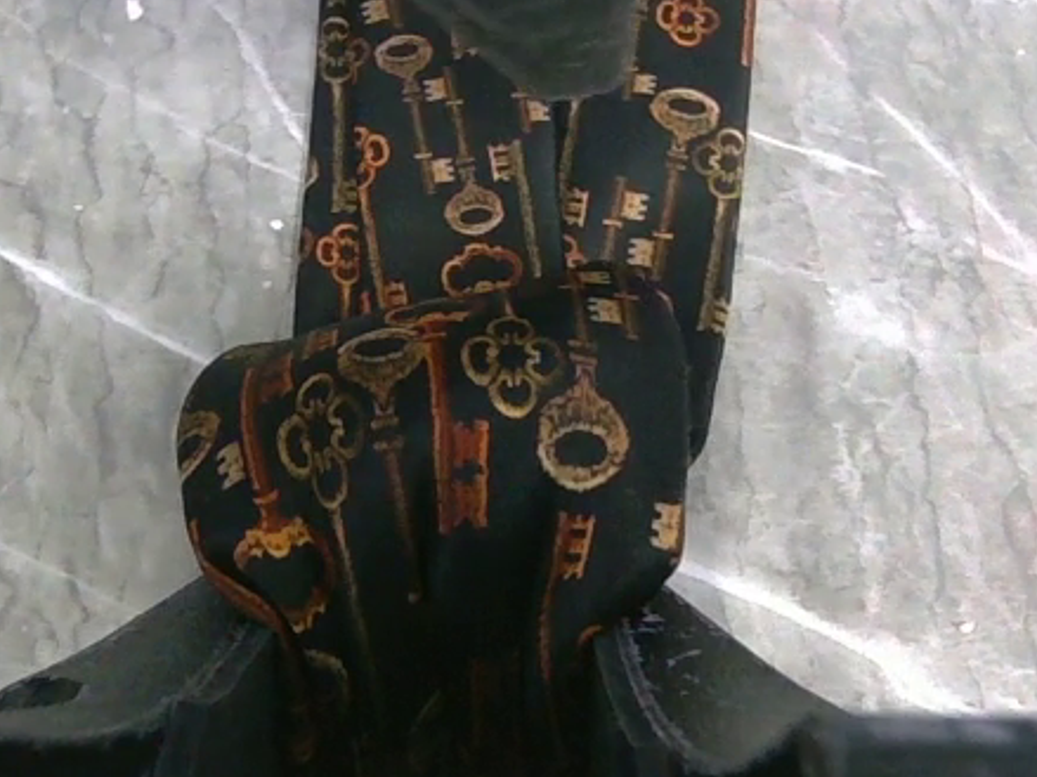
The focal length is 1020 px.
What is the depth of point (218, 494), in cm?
11.0
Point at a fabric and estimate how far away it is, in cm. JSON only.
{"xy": [442, 447], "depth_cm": 11.0}
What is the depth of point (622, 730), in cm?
8.3
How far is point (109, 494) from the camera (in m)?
0.157
